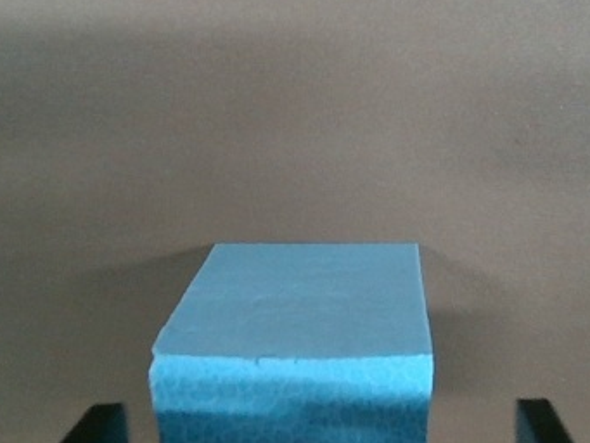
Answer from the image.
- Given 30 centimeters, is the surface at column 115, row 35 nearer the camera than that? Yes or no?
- yes
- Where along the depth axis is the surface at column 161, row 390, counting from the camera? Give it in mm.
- around 134 millimeters
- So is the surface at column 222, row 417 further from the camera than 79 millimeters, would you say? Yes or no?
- yes
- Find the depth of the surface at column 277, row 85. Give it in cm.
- around 17.6 centimeters
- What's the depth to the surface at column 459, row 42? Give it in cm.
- around 16.6 centimeters
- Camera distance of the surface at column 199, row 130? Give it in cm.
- around 18.3 centimeters
